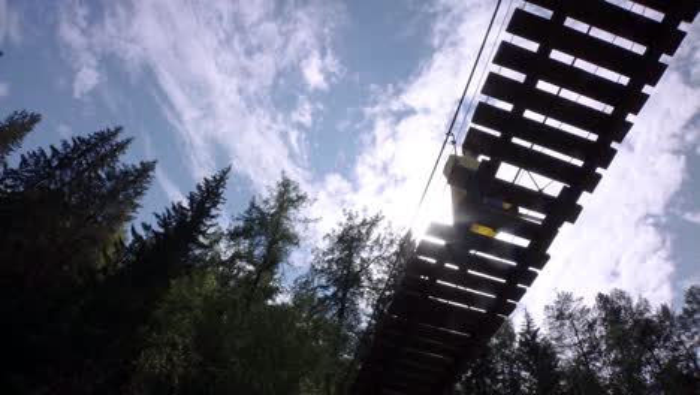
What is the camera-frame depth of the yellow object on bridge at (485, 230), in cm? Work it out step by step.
Opposite edges: (470, 227), (496, 234)
Actual span across the view ≈ 26.1 cm
Span in the image = √((496 - 470)² + (234 - 227)²) = 27 px
Focal length ≈ 390 px
Depth = focal length · actual span / span in the image = 390 · 26.1 / 27 = 377.0 cm
